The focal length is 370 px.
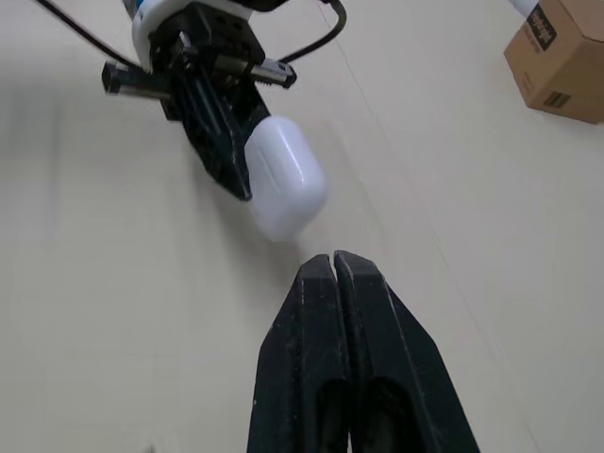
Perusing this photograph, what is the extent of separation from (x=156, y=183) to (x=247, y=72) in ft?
0.382

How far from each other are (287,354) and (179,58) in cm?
16.7

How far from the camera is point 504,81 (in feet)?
1.647

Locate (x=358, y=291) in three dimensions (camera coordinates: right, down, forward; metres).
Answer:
(0.010, 0.012, 0.071)

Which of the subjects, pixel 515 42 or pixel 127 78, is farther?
pixel 515 42

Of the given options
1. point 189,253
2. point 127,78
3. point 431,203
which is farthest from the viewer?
point 431,203

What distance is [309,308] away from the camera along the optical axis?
69 millimetres

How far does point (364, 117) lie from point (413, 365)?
346 millimetres

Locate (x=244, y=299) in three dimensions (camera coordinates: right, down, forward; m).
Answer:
(-0.038, 0.045, 0.233)

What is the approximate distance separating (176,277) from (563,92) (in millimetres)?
507

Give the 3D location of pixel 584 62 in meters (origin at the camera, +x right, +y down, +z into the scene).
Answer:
(0.327, -0.194, 0.421)

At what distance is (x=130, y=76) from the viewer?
0.179 m

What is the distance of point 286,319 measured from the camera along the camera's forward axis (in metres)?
0.070

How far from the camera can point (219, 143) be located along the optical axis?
165mm

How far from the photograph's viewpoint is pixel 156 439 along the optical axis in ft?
0.589

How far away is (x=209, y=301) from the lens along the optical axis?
8.95 inches

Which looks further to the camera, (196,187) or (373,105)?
(373,105)

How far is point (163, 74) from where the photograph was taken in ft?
0.632

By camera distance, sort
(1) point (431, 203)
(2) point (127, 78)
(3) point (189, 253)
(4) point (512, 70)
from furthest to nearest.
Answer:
1. (4) point (512, 70)
2. (1) point (431, 203)
3. (3) point (189, 253)
4. (2) point (127, 78)

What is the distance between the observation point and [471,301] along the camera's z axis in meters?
0.275

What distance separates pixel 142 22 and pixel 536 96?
0.477 m

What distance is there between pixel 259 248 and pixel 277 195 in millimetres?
106

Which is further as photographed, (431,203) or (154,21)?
(431,203)
